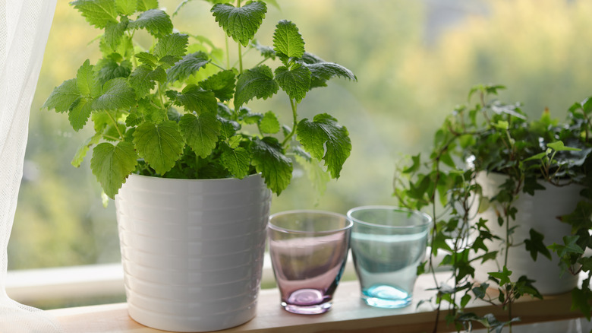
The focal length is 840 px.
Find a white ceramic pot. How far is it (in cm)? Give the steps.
Location: (540, 223)
Opposite edges: (504, 176), (543, 294)
Span in pixels = sqrt((543 - 504)**2 + (294 - 176)**2) = 124 px
Real span ~ 11.6 cm
Distance from the camera = focal length * real span / span in pixels = 840 * 11.6 / 124 = 78.6 cm
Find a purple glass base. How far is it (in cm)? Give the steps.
Location: (307, 302)
Opposite edges: (281, 302), (332, 302)
Span in pixels = 332 - 281 = 51 px
Real span ~ 4.6 cm
Distance from the camera = focal length * real span / span in pixels = 840 * 4.6 / 51 = 75.8 cm
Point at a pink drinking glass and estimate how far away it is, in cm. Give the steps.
Location: (308, 258)
Opposite edges: (305, 313), (310, 210)
Span in pixels = sqrt((310 - 305)**2 + (313 - 210)**2) = 103 px
Real span ~ 9.2 cm
Distance from the camera = focal length * real span / span in pixels = 840 * 9.2 / 103 = 75.0 cm
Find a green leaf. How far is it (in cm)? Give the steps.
Location: (325, 141)
Opposite edges: (307, 118), (343, 163)
Span in pixels = sqrt((343 - 307)**2 + (163 - 118)**2) = 58 px
Real span ~ 4.4 cm
Distance from the camera = focal length * real span / span in pixels = 840 * 4.4 / 58 = 63.7 cm
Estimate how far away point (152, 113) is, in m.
0.67
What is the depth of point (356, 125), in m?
0.92
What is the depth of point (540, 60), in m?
0.98
